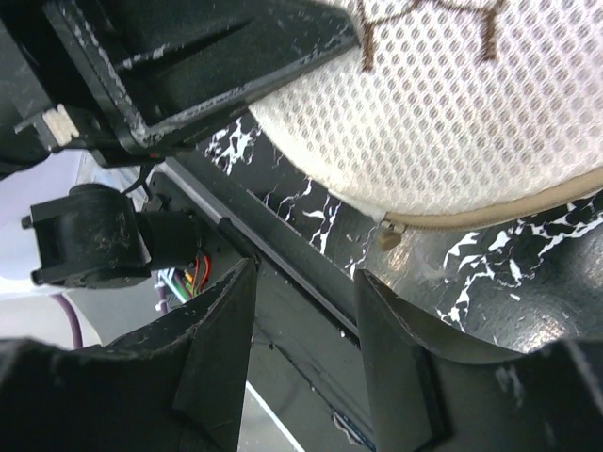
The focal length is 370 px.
Question: Give the 3D distance separating the point at (176, 376) and the bag at (452, 122). I need it in cm.
Answer: 10.0

Question: In terms of distance to the camera, which is greater: the point at (371, 223) or the bag at (452, 122)?
Answer: point at (371, 223)

Question: farther from camera: the point at (231, 279) or the point at (103, 224)?
Answer: point at (103, 224)

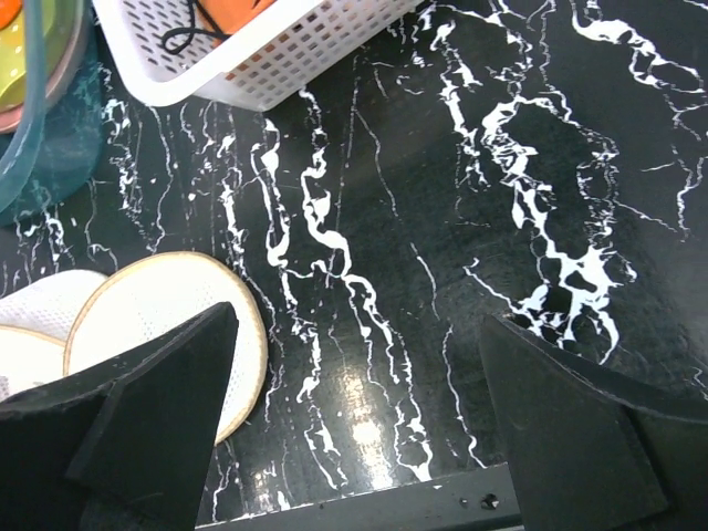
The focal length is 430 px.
Question: Give the 3D distance separating the point at (555, 195) and the white plate at (166, 299). I need it in cm.
Answer: 29.2

Question: In terms of distance to the camera, which is greater: the white plate at (166, 299) or the point at (410, 310)?
Answer: white plate at (166, 299)

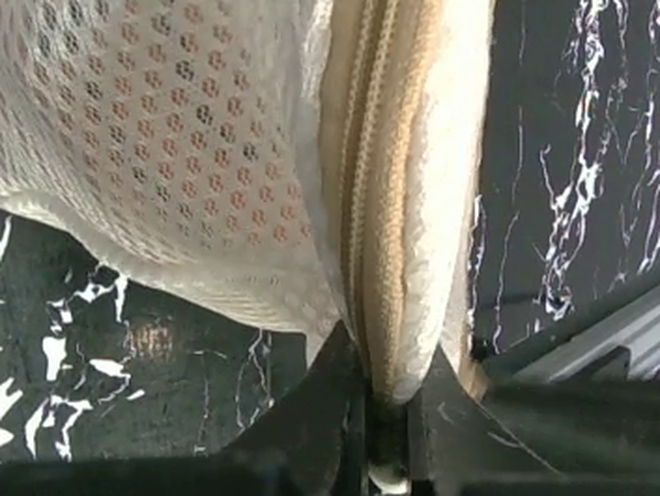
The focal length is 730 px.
Question: Give the 3D distance separating the point at (154, 382) and the point at (356, 197). I need it in cm.
Answer: 18.0

Question: In terms of distance to the camera, which is greater: the point at (520, 334) or the point at (425, 431)?
Answer: point at (520, 334)

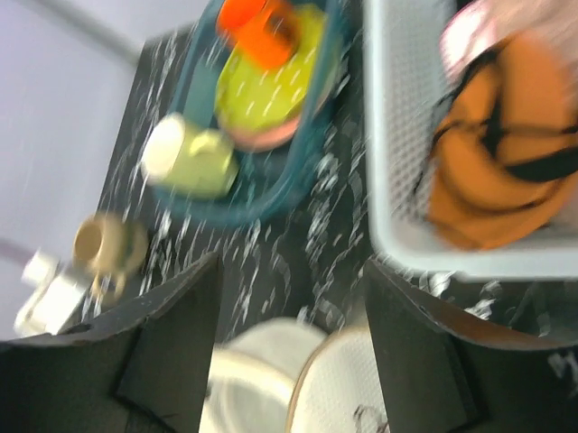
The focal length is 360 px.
Question: Give the 3D distance separating the point at (375, 267) and the basket at (398, 135). I need it in cm.
Answer: 21.6

Question: In terms of distance to the camera, which is greater: the basket at (398, 135) or the point at (329, 194)?
Answer: point at (329, 194)

